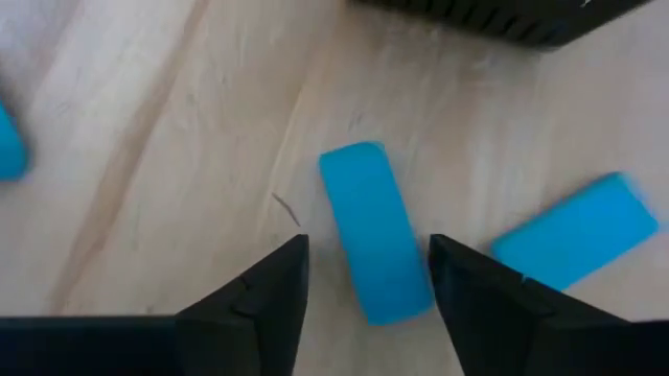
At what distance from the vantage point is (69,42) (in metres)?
0.126

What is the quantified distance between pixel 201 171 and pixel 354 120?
0.186ft

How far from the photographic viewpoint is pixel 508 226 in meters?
0.113

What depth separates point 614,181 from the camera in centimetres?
10.8

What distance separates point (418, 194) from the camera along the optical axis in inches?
4.54

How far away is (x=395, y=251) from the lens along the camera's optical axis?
0.330 ft

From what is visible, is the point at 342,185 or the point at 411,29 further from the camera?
the point at 411,29

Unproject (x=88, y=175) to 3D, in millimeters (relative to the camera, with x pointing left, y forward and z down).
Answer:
(86, 117, -5)

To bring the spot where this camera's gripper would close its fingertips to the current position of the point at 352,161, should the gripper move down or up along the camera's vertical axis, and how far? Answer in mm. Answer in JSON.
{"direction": "up", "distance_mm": 27}

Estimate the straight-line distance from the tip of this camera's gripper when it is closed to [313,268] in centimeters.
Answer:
2.0

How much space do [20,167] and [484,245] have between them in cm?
16.0

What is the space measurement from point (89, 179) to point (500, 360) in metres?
0.134

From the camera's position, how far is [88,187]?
116 millimetres

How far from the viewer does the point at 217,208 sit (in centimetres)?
11.5

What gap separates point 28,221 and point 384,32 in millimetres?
142

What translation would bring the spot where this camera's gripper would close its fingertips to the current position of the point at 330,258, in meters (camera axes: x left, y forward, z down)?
(0.012, 0.002, 0.004)

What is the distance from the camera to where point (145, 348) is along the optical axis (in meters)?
0.036

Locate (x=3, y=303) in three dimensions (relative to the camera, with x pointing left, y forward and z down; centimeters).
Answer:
(10.8, 10.9, 3.7)

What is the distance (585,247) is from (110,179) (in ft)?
0.514

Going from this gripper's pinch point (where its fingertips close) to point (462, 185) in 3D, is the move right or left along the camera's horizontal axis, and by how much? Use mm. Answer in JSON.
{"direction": "right", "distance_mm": 33}

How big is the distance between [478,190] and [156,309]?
11.4 cm

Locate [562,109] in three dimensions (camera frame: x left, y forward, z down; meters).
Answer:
(-0.082, 0.121, -0.029)

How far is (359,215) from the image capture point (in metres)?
0.102
